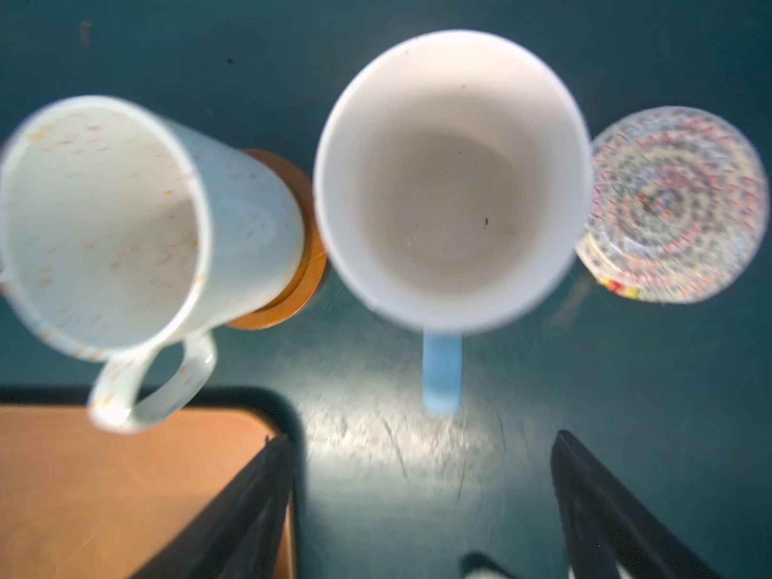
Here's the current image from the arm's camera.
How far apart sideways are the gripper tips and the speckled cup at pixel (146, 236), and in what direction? left: 5.4 inches
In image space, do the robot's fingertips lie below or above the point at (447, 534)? above
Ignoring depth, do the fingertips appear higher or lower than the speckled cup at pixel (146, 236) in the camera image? lower
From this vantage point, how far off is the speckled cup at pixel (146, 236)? 6.7 inches
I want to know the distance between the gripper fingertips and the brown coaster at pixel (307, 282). 5.5 inches
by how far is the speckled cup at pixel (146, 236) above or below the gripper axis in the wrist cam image up: 1.0 inches
